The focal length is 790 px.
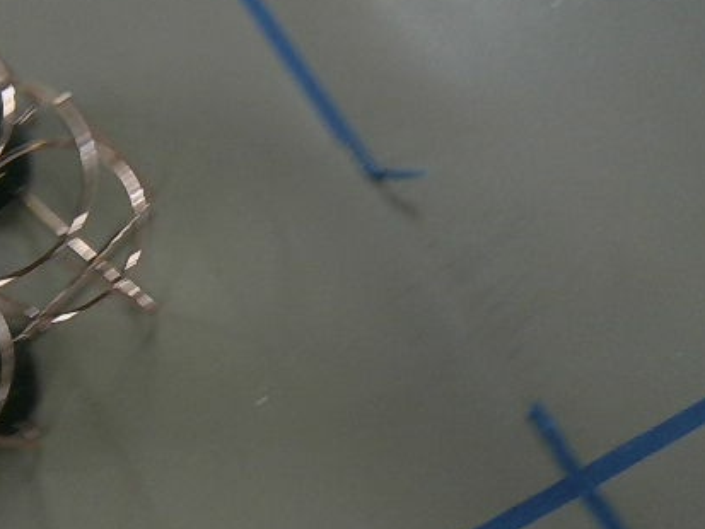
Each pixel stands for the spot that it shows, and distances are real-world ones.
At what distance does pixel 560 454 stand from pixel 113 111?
28.4 centimetres

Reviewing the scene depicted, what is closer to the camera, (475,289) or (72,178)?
(475,289)

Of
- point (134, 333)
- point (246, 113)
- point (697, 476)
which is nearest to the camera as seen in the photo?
point (697, 476)

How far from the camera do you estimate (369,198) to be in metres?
0.400

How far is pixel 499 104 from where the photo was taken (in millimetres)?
411

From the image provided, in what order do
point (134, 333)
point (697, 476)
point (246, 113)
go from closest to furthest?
point (697, 476) → point (134, 333) → point (246, 113)

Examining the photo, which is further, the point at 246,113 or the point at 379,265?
the point at 246,113

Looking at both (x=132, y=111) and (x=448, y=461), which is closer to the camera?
(x=448, y=461)

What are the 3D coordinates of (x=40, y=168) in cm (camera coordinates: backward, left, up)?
(-41.4, 16.6, 5.1)

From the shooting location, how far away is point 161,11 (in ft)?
1.432

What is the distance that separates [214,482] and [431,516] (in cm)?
10.2

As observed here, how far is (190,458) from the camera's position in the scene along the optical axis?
370 millimetres

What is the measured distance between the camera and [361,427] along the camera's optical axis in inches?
14.57

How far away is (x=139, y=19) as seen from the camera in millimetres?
436

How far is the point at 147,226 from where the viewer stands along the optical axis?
402mm

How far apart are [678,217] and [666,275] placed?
0.096 ft

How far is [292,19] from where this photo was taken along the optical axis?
0.430 metres

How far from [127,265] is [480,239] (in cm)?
17.6

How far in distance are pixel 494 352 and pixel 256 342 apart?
0.371 feet

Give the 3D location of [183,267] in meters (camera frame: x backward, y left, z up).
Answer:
(-0.396, 0.085, -0.001)

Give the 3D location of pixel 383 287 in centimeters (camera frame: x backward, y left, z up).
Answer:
(-38.8, -1.5, -1.1)

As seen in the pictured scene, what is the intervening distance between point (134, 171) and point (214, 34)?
0.285 ft

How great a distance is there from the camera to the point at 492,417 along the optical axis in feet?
1.209
